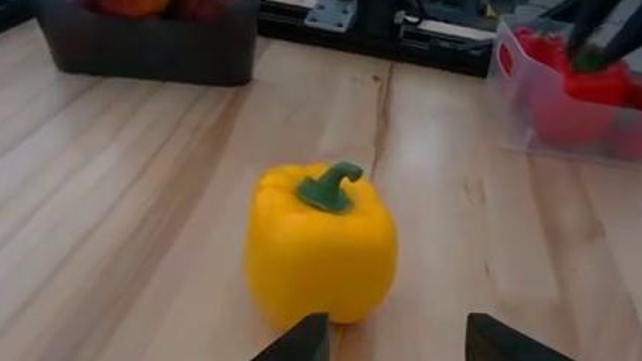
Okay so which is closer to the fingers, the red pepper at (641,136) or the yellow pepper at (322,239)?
yellow pepper
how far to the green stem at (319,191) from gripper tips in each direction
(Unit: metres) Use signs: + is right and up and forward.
-0.028, 0.005, 0.126
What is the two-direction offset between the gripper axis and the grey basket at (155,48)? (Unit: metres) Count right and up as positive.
-0.189, 0.080
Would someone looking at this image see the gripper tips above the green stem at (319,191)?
no
